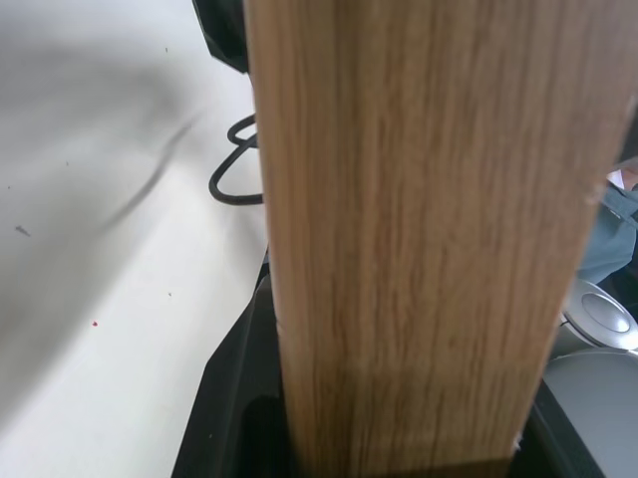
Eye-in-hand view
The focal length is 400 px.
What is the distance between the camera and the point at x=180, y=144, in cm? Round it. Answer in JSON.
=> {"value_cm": 31}
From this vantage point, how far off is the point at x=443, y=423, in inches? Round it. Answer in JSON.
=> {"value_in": 2}
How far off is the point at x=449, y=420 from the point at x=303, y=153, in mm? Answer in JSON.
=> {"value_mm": 44}
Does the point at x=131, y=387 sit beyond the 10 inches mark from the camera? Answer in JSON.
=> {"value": false}
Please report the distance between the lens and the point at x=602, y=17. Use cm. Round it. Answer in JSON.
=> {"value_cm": 4}
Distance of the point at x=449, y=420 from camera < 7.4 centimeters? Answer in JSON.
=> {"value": true}
